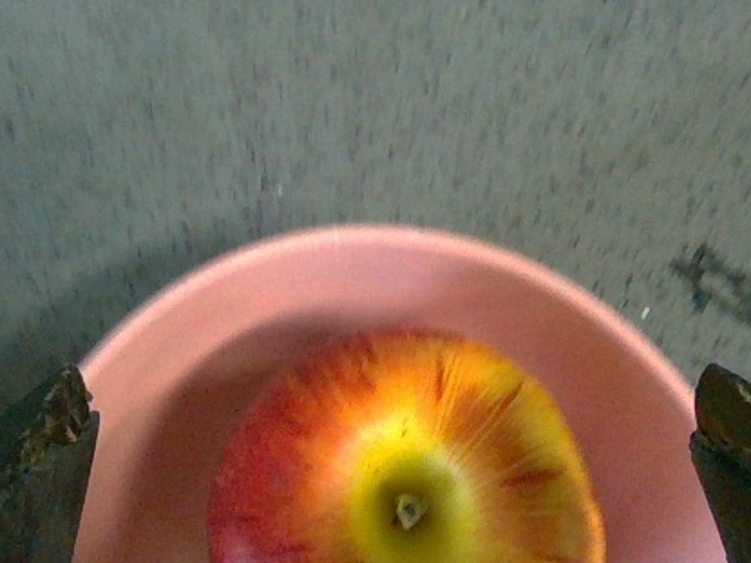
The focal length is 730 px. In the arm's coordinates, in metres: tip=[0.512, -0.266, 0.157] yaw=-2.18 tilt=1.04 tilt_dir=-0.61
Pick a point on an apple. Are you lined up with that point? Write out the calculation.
Apple: at (406, 502)
Going straight down, the gripper lands at: (365, 413)
Gap right in the image ≈ 0.006 m
Gap up in the image ≈ -0.014 m
Image right, in the arm's axes = (cos(yaw), sin(yaw)) = (cos(-2.18), sin(-2.18)) = (-0.572, -0.820)
Image up, in the arm's axes = (-sin(yaw), cos(yaw)) = (0.820, -0.572)
Move = gap right × image right + gap up × image up = 0.006 × (-0.572, -0.820) + (-0.014) × (0.820, -0.572) = (-0.015, 0.003) m
New position = tip + move = (0.512, -0.266) + (-0.015, 0.003) = (0.497, -0.263) m
Distance to move = √((-0.015)² + 0.003²) = 0.015 m
Lined up (within 0.02 m)? 0.015 < 0.02, so yes
